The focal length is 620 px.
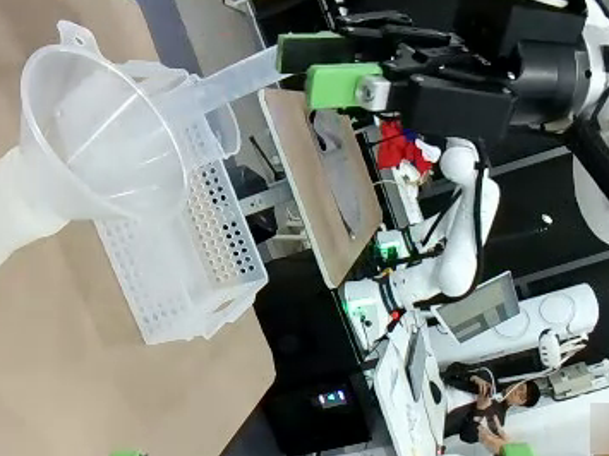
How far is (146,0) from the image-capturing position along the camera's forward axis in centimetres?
311.5

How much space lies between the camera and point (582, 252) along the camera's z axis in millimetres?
4374

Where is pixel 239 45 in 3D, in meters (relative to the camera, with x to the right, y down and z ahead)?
(-0.473, -1.327, 4.357)

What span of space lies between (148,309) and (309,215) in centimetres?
114.6

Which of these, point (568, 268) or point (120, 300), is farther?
point (568, 268)

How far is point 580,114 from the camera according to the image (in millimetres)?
366

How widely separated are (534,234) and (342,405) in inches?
91.05

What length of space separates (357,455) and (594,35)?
1.88 metres

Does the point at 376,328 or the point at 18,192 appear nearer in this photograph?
the point at 18,192

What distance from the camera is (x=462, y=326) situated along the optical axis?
9.140ft

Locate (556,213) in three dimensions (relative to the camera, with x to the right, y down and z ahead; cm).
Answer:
(188.1, -13.6, 439.0)

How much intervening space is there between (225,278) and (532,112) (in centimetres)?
51.0

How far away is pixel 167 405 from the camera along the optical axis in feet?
2.01

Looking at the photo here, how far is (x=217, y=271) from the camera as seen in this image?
0.80 meters

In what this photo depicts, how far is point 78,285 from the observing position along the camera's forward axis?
1.797 ft

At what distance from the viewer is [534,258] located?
4.49 metres

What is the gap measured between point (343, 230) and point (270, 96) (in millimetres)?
522

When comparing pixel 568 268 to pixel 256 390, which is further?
pixel 568 268

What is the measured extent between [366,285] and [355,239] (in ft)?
0.86

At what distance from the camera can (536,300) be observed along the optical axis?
4.04 m

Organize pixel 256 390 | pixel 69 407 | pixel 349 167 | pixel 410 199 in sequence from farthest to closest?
pixel 410 199 > pixel 349 167 > pixel 256 390 > pixel 69 407

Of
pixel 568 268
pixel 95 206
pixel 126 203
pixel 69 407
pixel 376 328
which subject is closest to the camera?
pixel 95 206

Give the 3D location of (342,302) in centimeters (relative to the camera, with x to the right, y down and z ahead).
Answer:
(11.2, 22.1, 183.5)
